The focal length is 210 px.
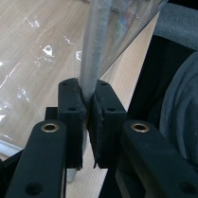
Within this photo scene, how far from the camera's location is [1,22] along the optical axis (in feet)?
0.833

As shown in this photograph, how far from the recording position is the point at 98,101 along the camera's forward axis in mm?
96

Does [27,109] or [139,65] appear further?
[139,65]

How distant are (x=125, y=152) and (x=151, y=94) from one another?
0.773 feet

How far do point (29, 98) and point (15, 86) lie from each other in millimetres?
21

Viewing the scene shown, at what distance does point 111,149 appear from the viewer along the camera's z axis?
3.48 inches

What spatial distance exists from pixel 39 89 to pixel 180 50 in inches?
10.24

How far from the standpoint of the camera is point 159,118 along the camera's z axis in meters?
0.285

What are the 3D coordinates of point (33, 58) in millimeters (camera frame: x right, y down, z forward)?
(-76, -48, 233)

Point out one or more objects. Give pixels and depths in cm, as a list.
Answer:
- white edge strip (95, 52): 9.4 cm

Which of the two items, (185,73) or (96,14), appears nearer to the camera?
(96,14)

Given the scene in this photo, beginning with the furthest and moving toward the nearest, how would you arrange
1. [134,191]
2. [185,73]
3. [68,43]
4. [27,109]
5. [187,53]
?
[187,53] > [185,73] > [68,43] > [27,109] > [134,191]

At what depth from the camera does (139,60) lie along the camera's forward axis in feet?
0.865

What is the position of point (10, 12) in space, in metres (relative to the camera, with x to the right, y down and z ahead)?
(-0.119, -0.117, 0.267)

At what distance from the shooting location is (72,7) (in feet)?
0.975

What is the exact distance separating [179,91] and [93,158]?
0.562 feet

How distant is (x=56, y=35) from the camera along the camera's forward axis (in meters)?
0.260

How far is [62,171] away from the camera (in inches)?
2.27
